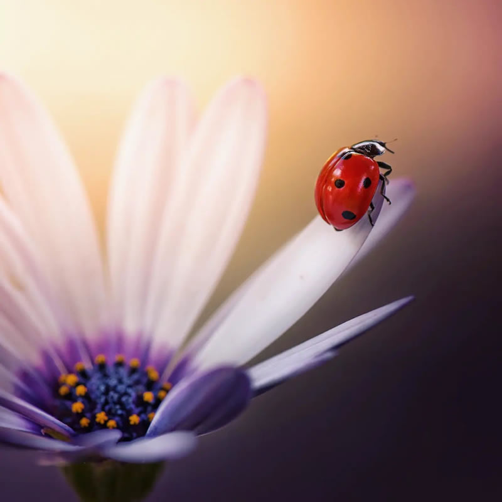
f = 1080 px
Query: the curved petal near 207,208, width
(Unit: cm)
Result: Around 0.7 cm, I'd say.
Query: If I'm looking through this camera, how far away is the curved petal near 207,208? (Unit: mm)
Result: It's roughly 99 mm from the lens.
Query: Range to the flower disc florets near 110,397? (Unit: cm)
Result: About 9.4 cm from the camera.
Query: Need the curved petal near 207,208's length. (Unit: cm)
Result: Estimated 2.6 cm.
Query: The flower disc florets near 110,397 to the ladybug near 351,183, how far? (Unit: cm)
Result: Roughly 2.8 cm in a straight line.
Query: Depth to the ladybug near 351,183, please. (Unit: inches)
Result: 3.5 in from the camera.
